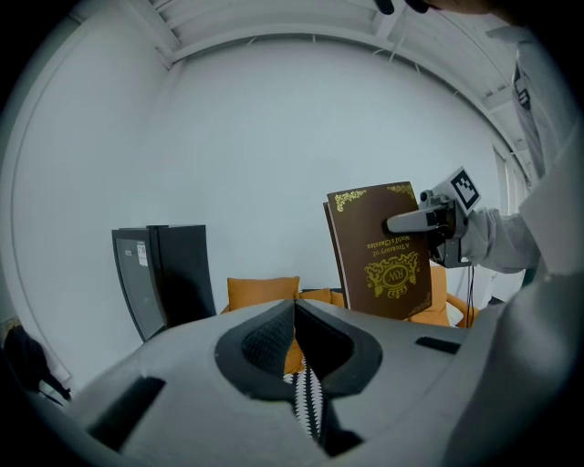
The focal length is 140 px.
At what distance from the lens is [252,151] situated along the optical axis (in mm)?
715

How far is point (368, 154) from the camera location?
699mm

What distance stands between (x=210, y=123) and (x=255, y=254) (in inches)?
36.20

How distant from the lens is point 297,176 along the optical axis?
2.376 feet

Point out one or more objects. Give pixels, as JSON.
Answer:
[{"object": "book", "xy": [380, 251]}]

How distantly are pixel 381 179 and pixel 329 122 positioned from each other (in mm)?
464

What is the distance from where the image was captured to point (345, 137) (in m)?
0.695

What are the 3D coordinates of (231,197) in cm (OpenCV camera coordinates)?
(-35.8, -20.2, 73.5)

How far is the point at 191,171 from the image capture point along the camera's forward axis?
0.714m

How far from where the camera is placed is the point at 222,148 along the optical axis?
2.329 feet

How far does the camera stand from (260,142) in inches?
27.99

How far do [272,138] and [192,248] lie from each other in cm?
75.1

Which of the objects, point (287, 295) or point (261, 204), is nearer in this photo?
point (287, 295)

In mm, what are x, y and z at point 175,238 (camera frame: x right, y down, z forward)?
(-511, 25, 489)

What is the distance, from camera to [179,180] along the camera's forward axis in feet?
2.342

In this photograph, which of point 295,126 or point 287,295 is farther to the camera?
point 295,126

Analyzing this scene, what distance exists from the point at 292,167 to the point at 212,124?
2.110 feet
